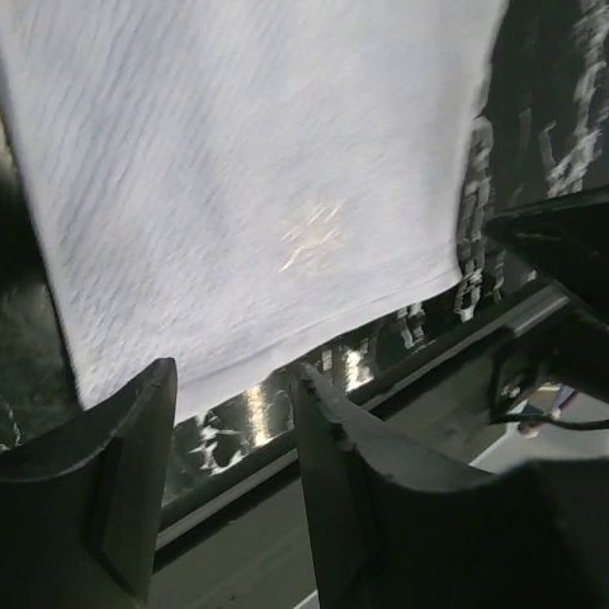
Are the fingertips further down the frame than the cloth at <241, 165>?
yes
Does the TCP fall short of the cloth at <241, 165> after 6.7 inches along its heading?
no
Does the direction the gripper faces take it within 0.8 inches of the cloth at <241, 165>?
yes
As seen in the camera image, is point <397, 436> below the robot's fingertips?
yes
